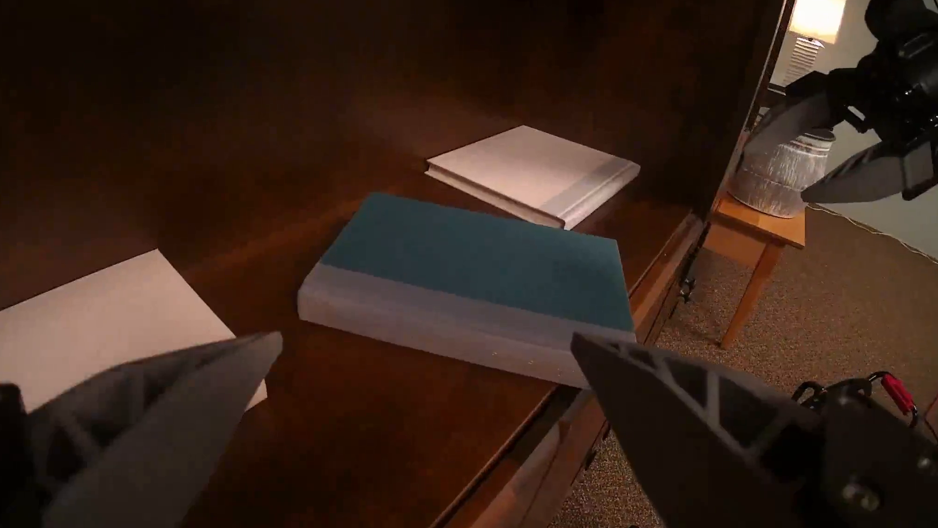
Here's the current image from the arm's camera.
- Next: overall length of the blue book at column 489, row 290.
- 9.4 in
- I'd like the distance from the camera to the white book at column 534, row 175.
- 21.9 in
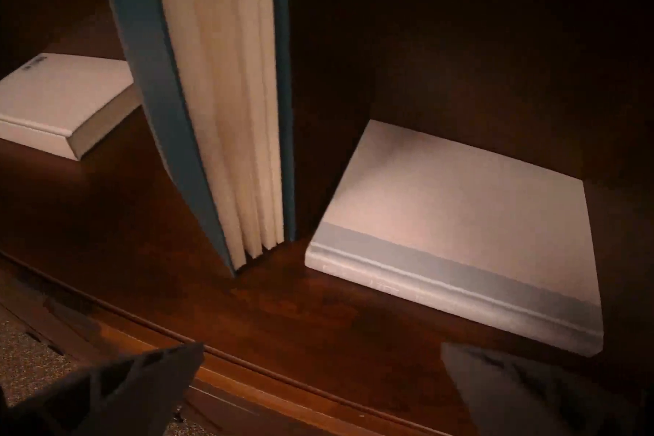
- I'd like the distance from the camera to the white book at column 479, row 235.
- 11.5 in
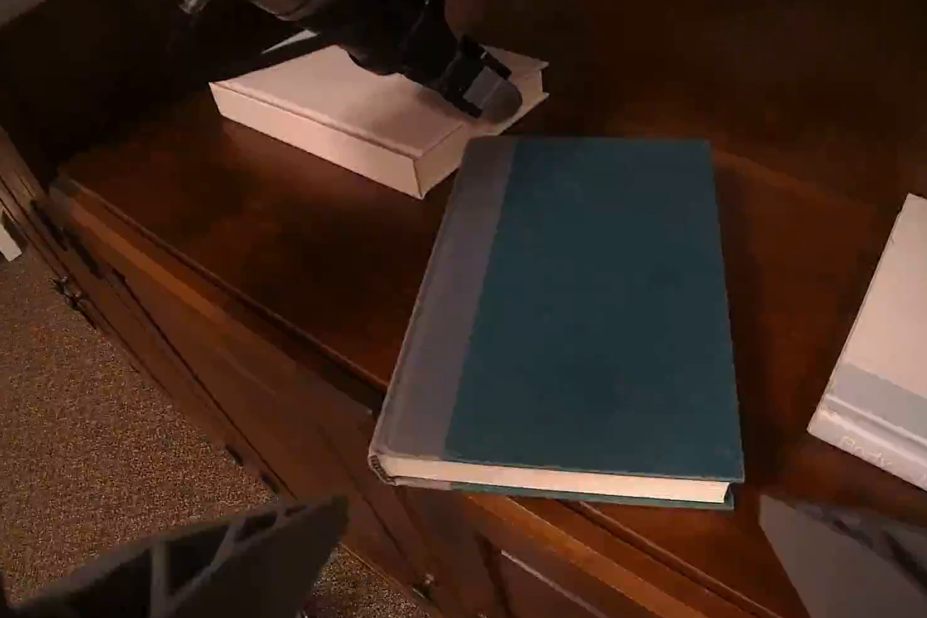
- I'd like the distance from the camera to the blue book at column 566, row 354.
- 11.4 in
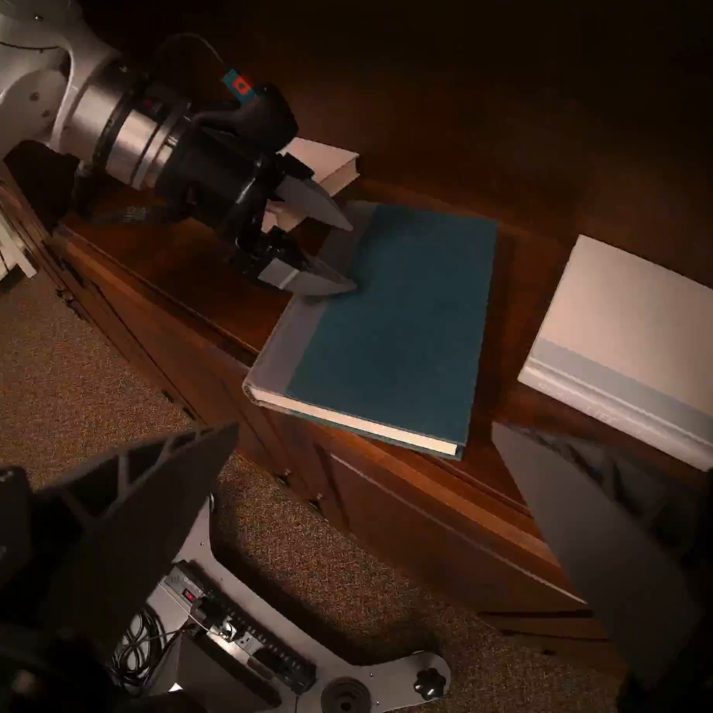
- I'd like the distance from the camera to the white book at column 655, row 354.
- 11.1 in
